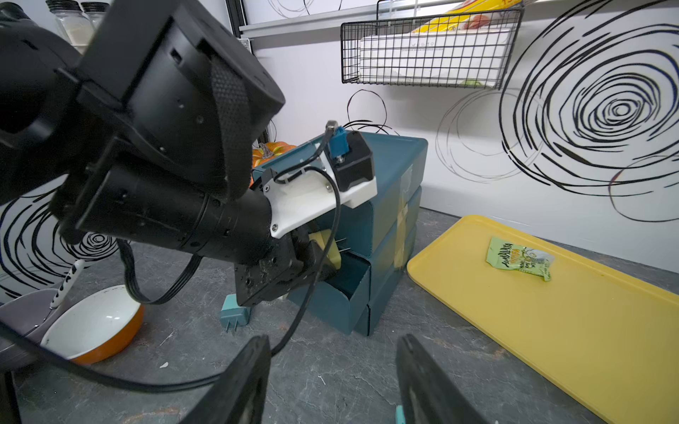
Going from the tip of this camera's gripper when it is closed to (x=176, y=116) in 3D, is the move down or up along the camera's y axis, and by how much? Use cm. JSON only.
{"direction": "up", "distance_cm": 9.0}

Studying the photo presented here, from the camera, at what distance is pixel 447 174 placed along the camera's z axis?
1.977 ft

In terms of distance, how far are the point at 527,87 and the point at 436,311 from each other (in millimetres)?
429

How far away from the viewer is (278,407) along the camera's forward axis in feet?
0.97

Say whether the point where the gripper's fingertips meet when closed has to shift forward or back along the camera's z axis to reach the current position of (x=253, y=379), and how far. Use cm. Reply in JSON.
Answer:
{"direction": "back", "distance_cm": 1.9}

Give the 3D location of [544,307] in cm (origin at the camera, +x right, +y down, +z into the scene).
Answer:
(33.5, 14.2, 37.4)

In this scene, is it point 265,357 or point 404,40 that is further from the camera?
point 404,40

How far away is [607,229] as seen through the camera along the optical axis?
0.47 meters

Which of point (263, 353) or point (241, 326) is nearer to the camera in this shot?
point (263, 353)

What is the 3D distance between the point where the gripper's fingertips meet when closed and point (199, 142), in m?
0.10

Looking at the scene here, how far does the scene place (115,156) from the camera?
4.49 inches

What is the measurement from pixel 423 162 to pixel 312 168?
0.26 metres

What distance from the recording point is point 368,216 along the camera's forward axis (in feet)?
0.82

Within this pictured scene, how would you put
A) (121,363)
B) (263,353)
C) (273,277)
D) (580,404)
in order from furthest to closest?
(121,363) > (580,404) > (273,277) > (263,353)

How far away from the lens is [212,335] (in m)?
0.38

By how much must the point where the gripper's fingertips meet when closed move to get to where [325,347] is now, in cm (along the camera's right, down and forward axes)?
(-1.0, 13.8, 25.7)

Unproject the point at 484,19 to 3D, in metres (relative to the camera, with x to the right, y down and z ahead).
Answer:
(0.199, -0.233, 0.309)

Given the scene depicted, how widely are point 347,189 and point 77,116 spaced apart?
0.15 m

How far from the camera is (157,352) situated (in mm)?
362

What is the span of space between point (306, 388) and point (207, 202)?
0.28 meters

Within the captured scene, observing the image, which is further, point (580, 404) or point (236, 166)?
point (580, 404)

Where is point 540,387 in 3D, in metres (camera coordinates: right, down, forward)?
(0.258, 0.204, 0.293)

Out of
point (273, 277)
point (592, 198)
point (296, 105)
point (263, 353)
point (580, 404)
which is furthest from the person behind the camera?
point (296, 105)

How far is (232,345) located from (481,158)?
0.61 metres

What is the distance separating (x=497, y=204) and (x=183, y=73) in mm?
650

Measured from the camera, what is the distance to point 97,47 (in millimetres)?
98

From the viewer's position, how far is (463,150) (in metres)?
0.56
